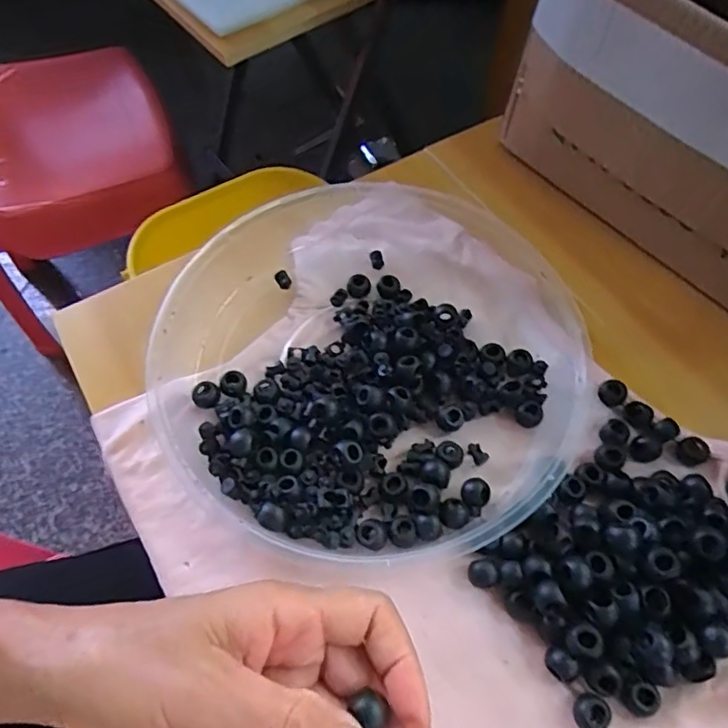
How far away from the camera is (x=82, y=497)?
32.61 inches

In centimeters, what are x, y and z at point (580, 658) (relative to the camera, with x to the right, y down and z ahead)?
(9.6, 13.1, 24.3)

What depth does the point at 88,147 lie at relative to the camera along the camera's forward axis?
850 millimetres

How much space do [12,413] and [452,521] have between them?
0.860m

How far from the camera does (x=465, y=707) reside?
248mm

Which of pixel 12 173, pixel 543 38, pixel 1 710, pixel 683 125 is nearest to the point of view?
pixel 1 710

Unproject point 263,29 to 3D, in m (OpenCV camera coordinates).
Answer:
(-0.093, -0.309, 0.513)

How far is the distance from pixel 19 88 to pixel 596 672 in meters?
0.963

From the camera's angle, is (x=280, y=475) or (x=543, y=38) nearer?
(x=280, y=475)

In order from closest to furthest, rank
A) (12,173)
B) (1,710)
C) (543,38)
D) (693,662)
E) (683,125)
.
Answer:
(1,710) < (693,662) < (683,125) < (543,38) < (12,173)

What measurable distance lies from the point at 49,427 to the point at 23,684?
77.1cm

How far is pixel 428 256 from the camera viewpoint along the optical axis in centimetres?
37.6

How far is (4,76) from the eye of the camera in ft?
2.571

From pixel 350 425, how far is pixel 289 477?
4.2cm

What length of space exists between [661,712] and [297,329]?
27.1cm

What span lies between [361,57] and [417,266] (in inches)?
22.14

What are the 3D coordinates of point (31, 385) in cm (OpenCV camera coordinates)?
(-54.7, 3.6, 91.1)

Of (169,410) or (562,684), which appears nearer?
(562,684)

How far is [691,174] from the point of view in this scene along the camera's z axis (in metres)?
0.314

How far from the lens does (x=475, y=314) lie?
0.352 m

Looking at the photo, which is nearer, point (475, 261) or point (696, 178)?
point (696, 178)

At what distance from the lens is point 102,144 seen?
0.850 meters

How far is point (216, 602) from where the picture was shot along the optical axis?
0.668 ft
